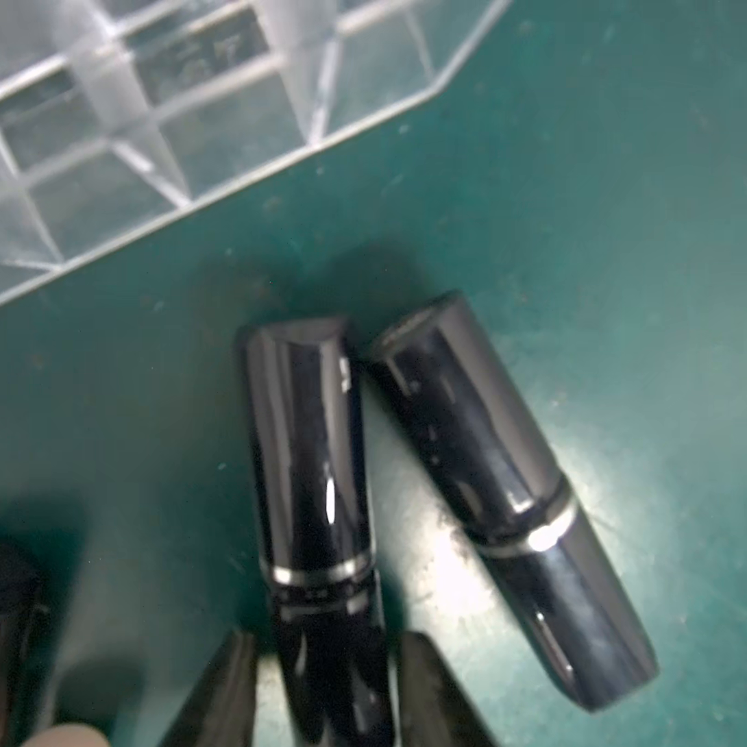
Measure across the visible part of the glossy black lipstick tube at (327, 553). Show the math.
Physical size ≈ 1.9 cm
Edge pixels: (260, 561), (373, 548)
Size in the image = √((373 - 260)² + (561 - 548)²) = 114 px
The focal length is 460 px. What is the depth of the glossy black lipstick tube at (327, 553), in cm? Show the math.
Depth = focal length · physical size / size in the image = 460 · 1.9 / 114 = 7.7 cm
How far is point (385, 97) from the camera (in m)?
0.078
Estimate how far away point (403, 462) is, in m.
0.091
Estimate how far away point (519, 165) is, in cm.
8.2
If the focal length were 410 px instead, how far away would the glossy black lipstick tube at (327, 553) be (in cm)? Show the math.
Depth = focal length · physical size / size in the image = 410 · 1.9 / 114 = 6.8 cm
